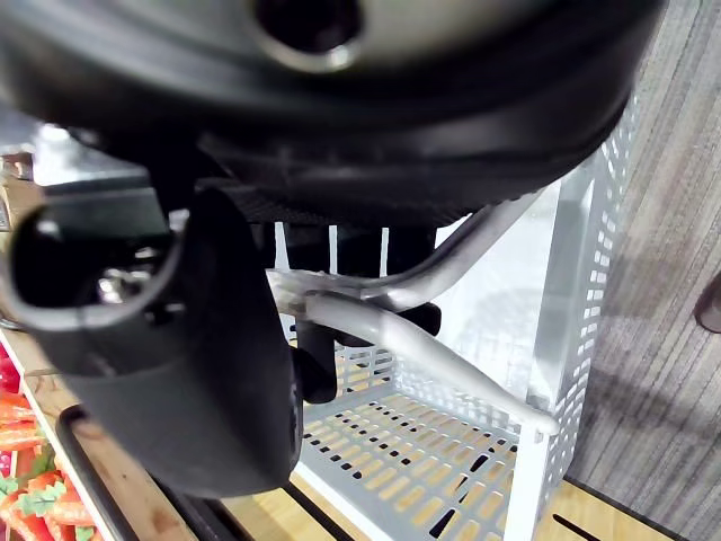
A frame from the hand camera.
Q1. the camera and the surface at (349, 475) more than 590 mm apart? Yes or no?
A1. no

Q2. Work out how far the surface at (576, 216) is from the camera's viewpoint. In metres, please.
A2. 0.14 m

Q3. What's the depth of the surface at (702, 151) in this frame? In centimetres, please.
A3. 51 cm

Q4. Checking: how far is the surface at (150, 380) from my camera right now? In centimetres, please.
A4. 5 cm

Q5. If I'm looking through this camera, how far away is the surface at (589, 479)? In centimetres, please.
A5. 69 cm

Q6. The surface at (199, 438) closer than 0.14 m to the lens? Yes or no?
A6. yes

